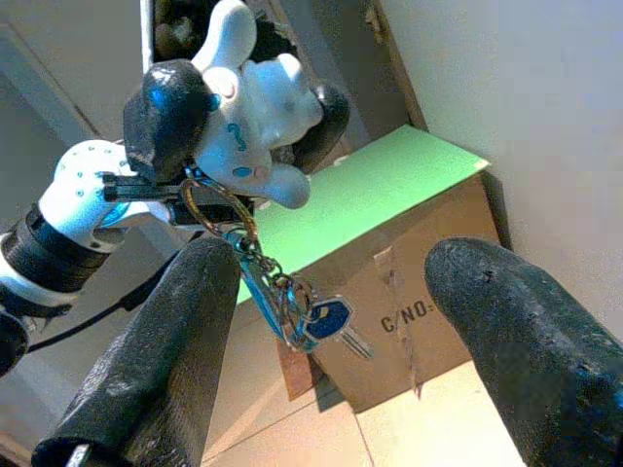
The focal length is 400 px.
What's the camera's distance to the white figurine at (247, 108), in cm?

Around 13.5 centimetres.

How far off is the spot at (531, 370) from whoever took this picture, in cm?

It's roughly 6.7 centimetres from the lens.

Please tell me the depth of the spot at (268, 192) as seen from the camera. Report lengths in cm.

16.0 centimetres.

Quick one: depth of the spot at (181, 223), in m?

Somewhere near 0.207 metres.

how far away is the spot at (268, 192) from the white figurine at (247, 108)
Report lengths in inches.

Looks like 1.4 inches.

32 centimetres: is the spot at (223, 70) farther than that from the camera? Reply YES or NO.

NO.

